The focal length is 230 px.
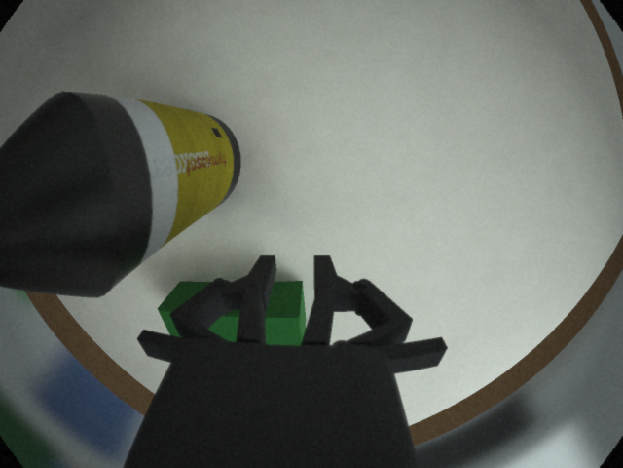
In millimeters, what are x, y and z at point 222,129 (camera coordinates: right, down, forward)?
(-52, -61, 117)

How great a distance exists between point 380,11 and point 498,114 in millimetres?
117

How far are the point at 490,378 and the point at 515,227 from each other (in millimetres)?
289

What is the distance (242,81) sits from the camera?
12.1 cm

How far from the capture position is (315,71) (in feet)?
0.390

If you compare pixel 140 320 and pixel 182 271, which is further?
pixel 140 320

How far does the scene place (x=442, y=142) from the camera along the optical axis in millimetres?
133

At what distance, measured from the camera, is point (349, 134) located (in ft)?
0.439

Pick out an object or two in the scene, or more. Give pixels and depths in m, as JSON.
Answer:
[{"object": "bottle", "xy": [105, 188], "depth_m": 0.038}]

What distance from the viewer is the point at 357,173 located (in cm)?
14.3

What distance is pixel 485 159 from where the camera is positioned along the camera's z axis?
0.135 meters

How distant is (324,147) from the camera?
13.7 centimetres

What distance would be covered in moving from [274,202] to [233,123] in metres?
0.060

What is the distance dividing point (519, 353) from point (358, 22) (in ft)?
1.553

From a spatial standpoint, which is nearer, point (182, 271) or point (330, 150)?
point (330, 150)

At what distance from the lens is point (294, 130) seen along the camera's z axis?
13.3cm

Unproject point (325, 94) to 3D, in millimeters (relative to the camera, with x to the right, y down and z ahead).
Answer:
(9, -86, 124)
